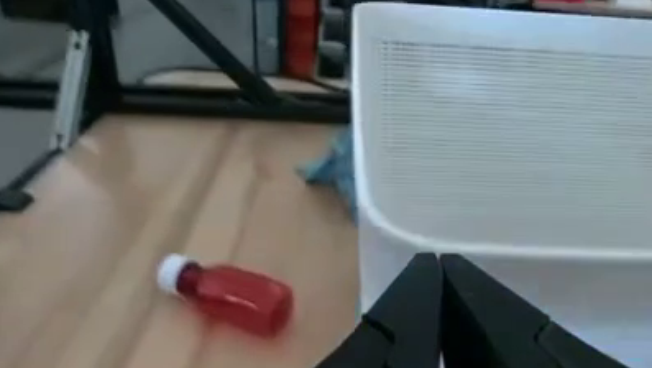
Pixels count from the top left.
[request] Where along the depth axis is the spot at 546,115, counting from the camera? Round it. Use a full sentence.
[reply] The spot at 546,115 lies at roughly 0.39 metres from the camera.
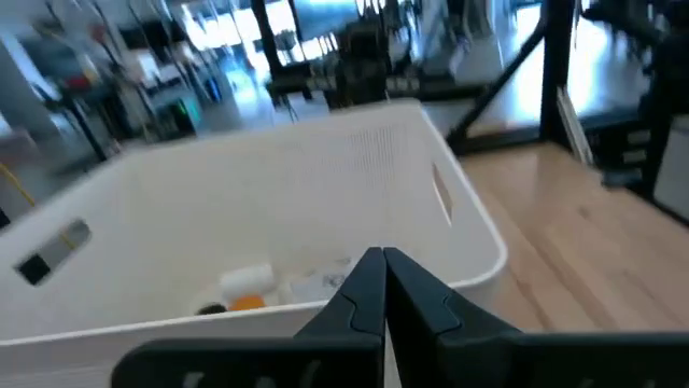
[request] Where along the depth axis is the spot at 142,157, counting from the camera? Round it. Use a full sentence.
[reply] The spot at 142,157 lies at roughly 0.42 metres from the camera.
